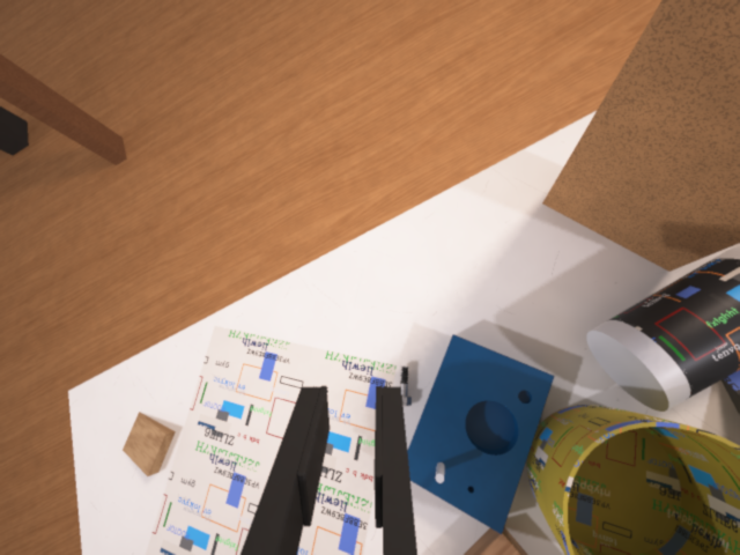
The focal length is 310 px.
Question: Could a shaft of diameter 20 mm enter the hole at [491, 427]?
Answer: yes

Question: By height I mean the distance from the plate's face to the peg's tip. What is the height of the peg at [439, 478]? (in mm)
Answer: about 26 mm

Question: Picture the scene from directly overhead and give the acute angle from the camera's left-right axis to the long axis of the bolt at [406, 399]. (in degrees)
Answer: about 86°

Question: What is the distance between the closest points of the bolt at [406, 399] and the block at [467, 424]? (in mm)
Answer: about 11 mm

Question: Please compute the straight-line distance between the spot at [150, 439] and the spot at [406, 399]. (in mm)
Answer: about 273 mm

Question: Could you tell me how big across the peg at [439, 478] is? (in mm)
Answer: about 6 mm

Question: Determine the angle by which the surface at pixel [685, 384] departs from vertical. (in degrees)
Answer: about 56°

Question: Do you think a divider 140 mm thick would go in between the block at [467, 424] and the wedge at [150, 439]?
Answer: yes

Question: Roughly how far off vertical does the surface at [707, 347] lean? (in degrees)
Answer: about 82°

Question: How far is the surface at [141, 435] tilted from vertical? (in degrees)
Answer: about 77°

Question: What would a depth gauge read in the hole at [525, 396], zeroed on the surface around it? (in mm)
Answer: about 6 mm

